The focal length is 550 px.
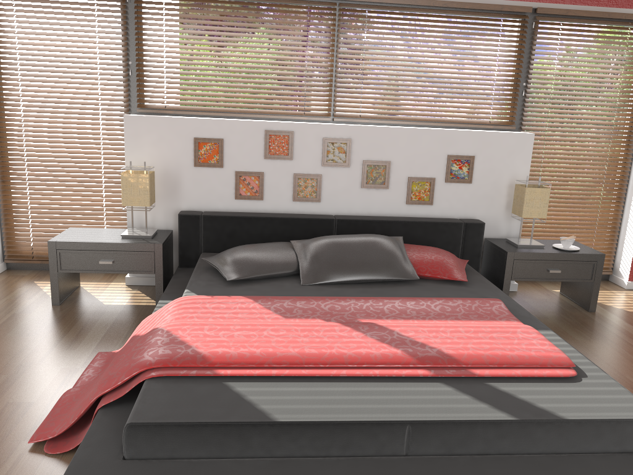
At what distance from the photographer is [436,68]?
13.6ft

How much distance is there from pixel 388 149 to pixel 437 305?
4.81 feet

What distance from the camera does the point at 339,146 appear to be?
387 cm

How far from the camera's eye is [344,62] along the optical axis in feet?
13.1

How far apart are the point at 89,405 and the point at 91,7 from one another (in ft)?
9.66

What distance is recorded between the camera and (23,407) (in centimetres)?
235

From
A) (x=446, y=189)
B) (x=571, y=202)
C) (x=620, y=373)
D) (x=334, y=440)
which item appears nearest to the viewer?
(x=334, y=440)

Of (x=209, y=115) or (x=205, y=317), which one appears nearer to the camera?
(x=205, y=317)

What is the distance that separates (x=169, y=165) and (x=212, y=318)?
1.63m

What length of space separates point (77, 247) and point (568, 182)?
12.1 feet

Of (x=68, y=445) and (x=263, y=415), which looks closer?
(x=263, y=415)

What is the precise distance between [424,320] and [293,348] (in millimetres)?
749

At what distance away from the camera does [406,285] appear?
10.7 feet

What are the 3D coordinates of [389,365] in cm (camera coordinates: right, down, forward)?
(29, 50, 214)

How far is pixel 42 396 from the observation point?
245 centimetres

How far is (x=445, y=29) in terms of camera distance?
4.08 meters

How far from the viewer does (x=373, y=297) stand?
2904mm

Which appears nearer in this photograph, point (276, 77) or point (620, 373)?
point (620, 373)

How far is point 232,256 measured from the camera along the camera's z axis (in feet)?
10.7

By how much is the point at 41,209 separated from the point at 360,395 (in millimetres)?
3124

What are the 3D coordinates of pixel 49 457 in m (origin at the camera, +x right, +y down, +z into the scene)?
(-0.99, 0.82, 2.03)

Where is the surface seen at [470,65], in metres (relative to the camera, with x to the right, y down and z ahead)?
(1.15, -1.28, 4.08)

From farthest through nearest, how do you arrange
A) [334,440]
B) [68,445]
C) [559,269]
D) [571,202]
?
[571,202], [559,269], [68,445], [334,440]
